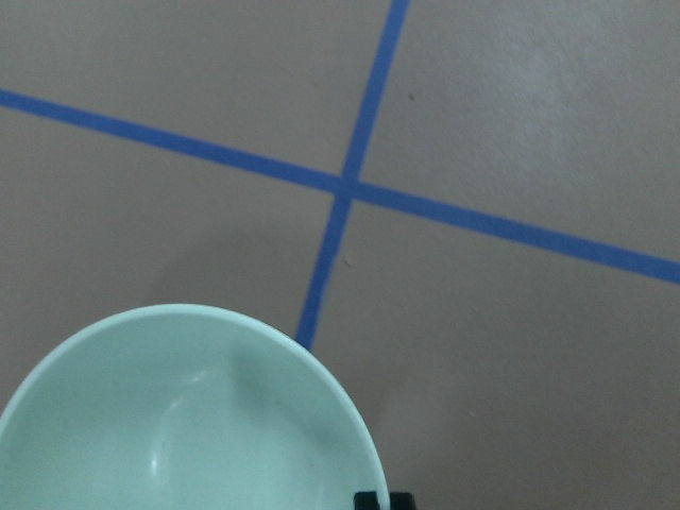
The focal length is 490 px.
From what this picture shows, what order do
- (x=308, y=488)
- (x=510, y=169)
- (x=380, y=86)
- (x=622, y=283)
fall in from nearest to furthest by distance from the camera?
(x=308, y=488) → (x=622, y=283) → (x=510, y=169) → (x=380, y=86)

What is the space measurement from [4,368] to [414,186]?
279mm

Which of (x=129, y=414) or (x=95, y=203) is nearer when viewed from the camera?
(x=129, y=414)

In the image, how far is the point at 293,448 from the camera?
0.204 m

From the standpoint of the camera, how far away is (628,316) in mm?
250

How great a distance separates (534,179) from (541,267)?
0.050 m

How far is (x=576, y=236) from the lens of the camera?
0.859 feet

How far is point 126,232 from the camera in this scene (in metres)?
0.309

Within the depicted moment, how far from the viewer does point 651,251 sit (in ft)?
0.835

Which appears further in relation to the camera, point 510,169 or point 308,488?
point 510,169

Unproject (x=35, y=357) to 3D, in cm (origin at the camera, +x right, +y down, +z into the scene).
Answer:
(-19.0, 6.5, 30.5)

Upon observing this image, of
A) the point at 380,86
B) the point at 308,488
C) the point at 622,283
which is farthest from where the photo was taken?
the point at 380,86

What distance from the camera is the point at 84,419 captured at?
0.189 m

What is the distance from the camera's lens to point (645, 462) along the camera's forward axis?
0.237m

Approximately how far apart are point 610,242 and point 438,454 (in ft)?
0.470

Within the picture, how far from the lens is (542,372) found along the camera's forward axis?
0.827 ft

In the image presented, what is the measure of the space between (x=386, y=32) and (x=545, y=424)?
24.3cm

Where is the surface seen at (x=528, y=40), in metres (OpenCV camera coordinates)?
(0.111, -0.125, 0.288)

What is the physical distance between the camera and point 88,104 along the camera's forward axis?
0.330 m

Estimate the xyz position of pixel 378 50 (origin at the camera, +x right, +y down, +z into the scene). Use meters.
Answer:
(0.024, -0.125, 0.302)

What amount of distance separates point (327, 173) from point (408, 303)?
0.090 meters

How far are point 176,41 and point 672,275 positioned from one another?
328 mm

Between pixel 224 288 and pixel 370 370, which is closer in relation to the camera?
pixel 370 370
